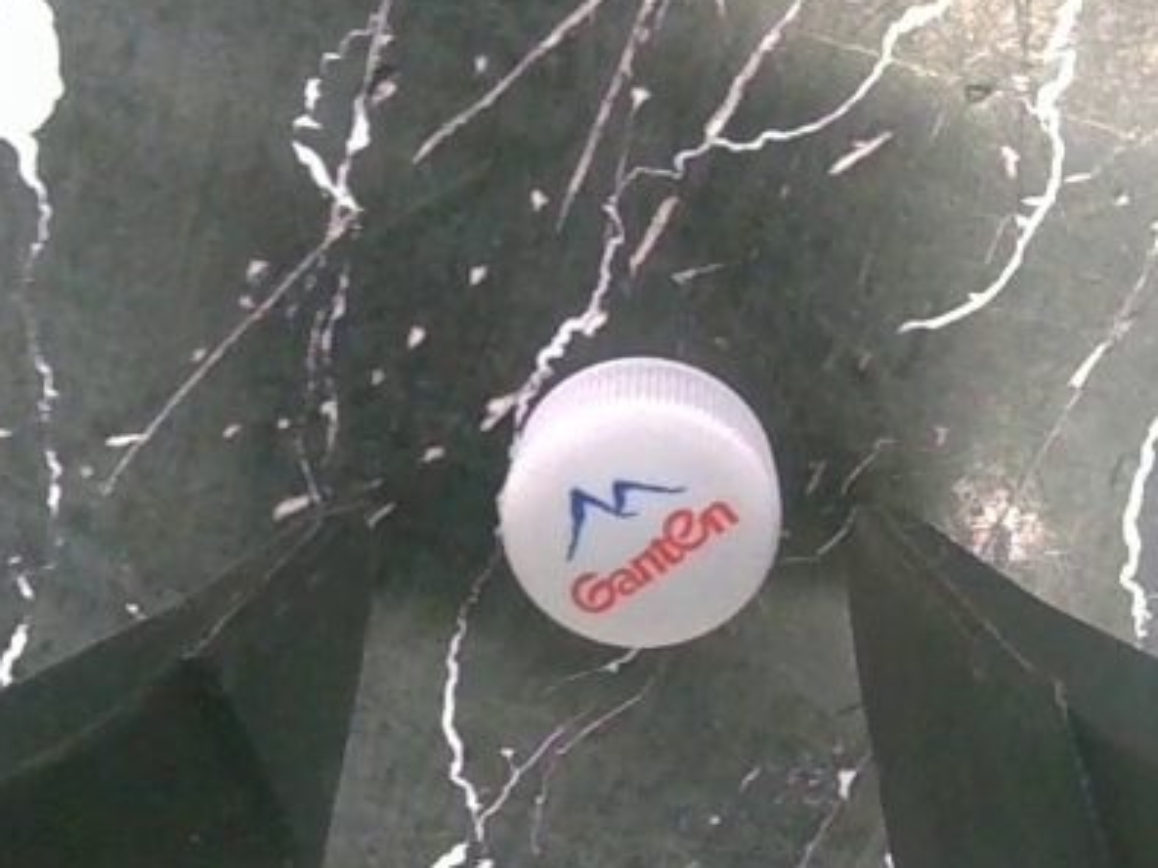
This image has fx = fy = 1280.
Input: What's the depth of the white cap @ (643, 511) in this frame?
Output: 14.1 centimetres
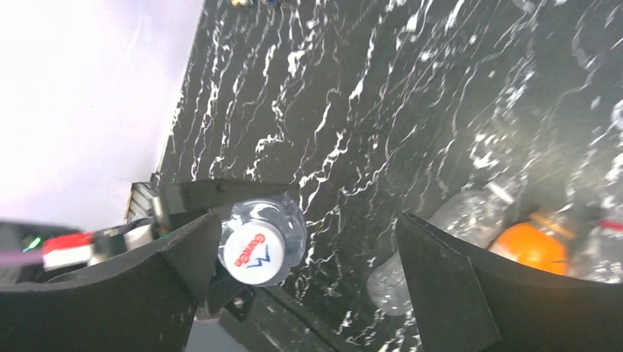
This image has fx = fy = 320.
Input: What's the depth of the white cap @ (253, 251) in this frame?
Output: 16.6 centimetres
